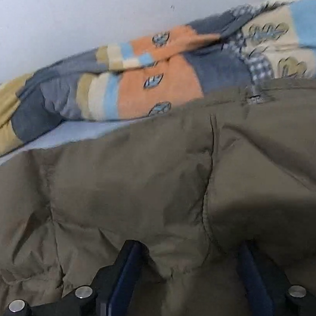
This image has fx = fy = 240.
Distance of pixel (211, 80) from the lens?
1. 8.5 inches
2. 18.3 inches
2. 18.3 inches
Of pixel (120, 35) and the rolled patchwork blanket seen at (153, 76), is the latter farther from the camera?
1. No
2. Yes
1. No
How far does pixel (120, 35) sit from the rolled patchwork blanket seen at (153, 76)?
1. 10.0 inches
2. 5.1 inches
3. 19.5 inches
3. 19.5 inches
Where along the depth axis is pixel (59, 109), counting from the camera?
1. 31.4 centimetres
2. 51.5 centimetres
2. 51.5 centimetres
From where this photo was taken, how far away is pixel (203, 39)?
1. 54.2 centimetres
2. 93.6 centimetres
1. 54.2 centimetres
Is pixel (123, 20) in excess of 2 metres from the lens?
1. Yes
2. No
2. No
